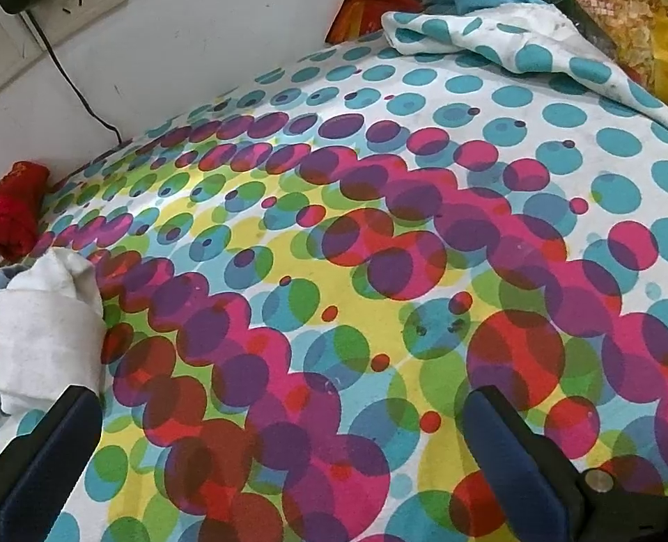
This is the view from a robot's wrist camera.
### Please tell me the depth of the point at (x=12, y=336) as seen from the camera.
About 14.6 centimetres

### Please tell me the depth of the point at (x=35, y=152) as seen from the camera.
About 31.6 centimetres

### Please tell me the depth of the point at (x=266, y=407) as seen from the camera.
About 14.2 centimetres

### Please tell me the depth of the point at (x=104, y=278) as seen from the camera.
About 22.2 centimetres

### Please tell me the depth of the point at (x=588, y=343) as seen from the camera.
About 11.9 centimetres

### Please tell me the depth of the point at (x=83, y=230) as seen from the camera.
About 26.8 centimetres

